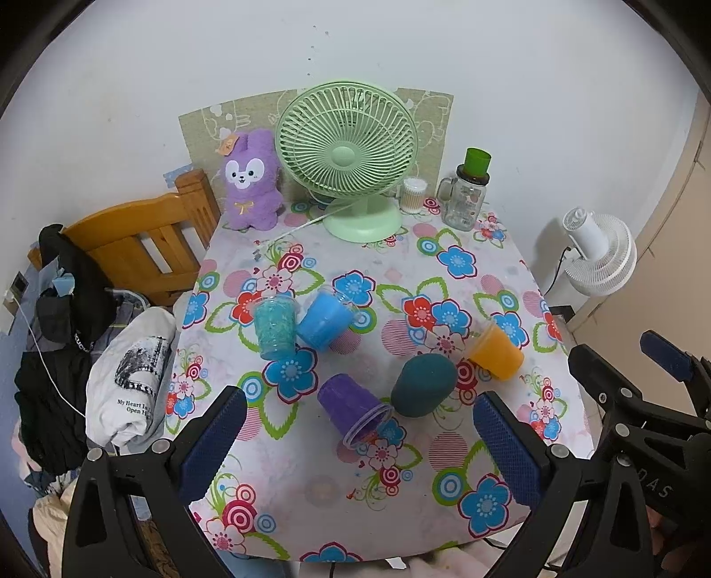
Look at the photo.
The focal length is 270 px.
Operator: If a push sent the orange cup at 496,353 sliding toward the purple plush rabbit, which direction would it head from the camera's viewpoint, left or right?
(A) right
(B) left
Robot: B
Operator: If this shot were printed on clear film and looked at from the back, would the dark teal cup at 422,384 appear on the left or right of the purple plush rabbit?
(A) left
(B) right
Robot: A
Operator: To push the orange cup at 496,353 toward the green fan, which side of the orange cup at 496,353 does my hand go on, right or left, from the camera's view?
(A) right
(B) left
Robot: A
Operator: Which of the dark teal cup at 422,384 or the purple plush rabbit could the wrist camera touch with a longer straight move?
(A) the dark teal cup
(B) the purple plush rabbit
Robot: B
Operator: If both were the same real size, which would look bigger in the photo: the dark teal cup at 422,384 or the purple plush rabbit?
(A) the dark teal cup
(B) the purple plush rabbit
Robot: A
